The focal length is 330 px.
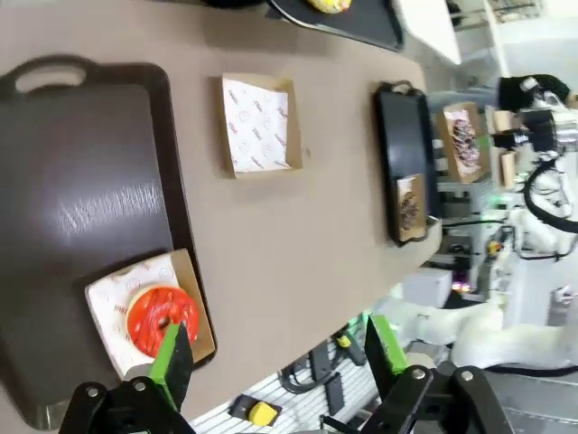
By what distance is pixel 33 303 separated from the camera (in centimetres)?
27.1

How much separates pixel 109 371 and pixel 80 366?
0.038 meters

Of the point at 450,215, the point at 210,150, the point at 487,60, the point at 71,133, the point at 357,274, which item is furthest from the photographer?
the point at 487,60

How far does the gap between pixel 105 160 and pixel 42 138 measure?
0.261 feet

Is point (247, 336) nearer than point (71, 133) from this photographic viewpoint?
No

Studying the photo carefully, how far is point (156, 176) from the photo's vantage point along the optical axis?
37.0 centimetres

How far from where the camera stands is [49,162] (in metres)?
0.280

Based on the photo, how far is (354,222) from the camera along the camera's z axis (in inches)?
25.57

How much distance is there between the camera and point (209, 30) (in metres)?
0.403

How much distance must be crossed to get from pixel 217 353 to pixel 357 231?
36.8 centimetres

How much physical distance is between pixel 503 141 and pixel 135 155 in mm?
623

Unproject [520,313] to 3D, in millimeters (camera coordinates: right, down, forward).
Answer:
(2203, 876, 2474)

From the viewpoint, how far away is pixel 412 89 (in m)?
0.798

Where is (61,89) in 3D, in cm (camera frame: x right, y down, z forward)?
(-25.2, -14.5, 28.0)

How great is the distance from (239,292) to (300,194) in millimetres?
189

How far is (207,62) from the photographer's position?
0.407m

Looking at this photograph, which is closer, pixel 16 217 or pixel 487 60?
pixel 16 217

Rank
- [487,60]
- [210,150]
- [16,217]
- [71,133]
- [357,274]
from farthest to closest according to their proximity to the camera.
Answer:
[487,60] → [357,274] → [210,150] → [71,133] → [16,217]

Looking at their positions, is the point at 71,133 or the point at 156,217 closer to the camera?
the point at 71,133

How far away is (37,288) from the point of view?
274 millimetres

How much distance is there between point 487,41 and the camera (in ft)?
9.670

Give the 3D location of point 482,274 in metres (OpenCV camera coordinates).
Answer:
(1.634, 0.449, 2.402)

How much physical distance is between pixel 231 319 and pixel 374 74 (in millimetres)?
607
